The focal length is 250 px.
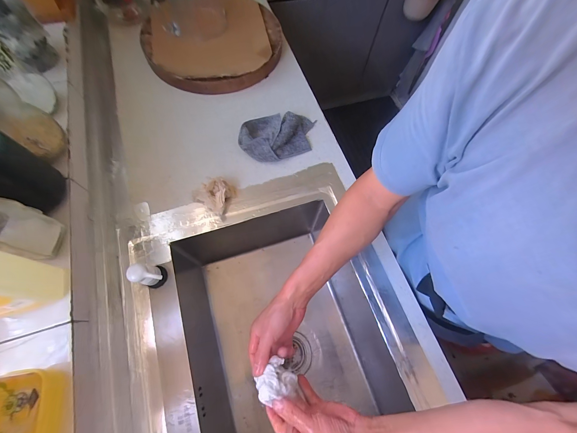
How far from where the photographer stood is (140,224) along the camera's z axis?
537 mm

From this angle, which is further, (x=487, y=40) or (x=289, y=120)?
(x=289, y=120)

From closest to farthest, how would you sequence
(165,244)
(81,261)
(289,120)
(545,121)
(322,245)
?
(545,121) → (322,245) → (81,261) → (165,244) → (289,120)

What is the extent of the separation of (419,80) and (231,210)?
1.42m

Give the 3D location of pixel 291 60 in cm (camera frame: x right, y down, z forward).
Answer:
(0.9, -44.7, 72.7)

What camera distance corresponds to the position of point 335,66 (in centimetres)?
129.0

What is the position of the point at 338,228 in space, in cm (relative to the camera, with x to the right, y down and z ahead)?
(7.8, 1.8, 39.3)

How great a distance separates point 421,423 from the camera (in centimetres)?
30.1

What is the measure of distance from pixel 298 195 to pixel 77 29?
2.263 feet

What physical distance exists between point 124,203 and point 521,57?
25.33 inches

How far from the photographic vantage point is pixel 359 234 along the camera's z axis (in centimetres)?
39.3

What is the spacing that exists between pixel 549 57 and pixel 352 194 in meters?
0.25

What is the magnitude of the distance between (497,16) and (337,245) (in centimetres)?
29.7

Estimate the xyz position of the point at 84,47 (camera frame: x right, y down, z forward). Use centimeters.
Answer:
(-51.7, -42.7, 64.1)

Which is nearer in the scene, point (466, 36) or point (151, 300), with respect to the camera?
point (466, 36)

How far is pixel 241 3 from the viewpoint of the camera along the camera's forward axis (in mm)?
806

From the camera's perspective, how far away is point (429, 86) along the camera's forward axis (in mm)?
227

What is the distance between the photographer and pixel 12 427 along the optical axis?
0.26m

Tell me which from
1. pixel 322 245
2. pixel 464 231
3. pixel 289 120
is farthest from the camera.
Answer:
pixel 289 120

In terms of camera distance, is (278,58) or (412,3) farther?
(412,3)

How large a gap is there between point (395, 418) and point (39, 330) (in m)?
0.50

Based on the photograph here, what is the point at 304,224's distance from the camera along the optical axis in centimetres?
71.6

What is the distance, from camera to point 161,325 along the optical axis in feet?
1.58
